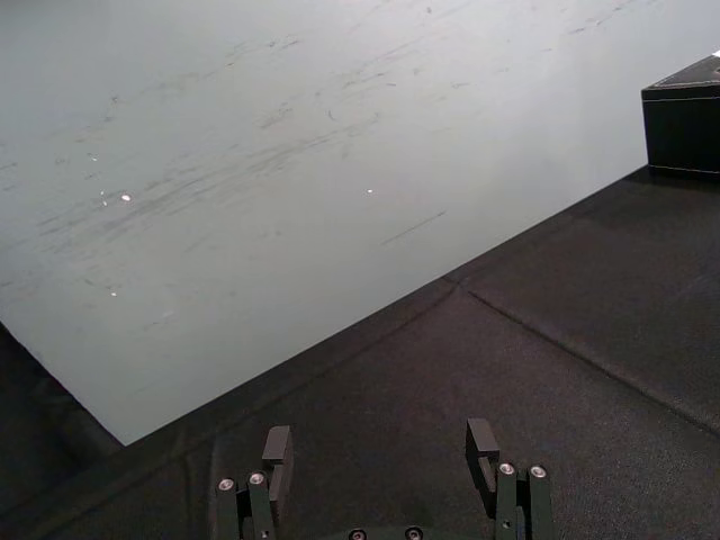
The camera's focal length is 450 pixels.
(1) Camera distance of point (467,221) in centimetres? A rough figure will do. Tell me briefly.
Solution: Somewhere near 72 centimeters.
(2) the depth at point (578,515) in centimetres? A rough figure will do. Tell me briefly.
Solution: Looks like 24 centimeters.
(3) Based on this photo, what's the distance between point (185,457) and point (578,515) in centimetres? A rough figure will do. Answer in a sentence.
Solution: I'd say 37 centimeters.
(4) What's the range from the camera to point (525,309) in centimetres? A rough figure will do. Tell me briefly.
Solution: Looks like 43 centimeters.
